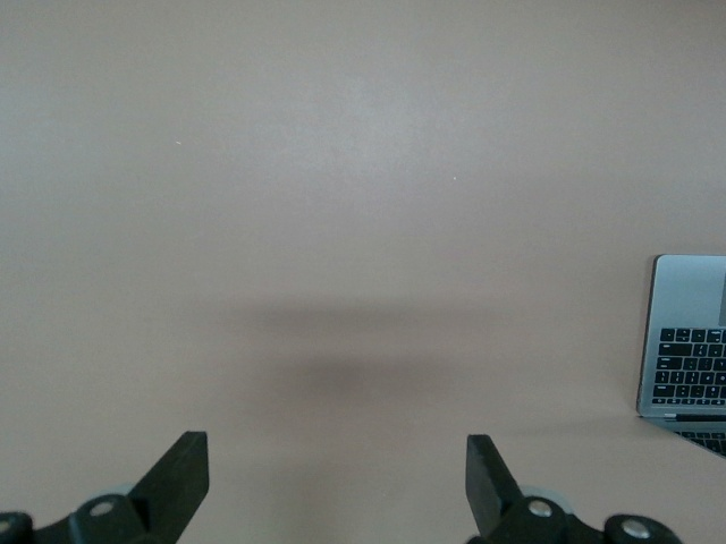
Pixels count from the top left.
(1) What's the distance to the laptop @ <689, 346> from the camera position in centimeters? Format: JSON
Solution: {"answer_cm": 54.3}
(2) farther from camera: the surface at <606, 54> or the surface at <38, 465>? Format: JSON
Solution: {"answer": "surface at <38, 465>"}
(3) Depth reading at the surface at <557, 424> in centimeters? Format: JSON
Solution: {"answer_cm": 56.5}
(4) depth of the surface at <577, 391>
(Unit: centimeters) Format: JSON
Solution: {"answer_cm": 55.8}
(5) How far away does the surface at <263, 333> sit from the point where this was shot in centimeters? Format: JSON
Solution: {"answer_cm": 54.9}
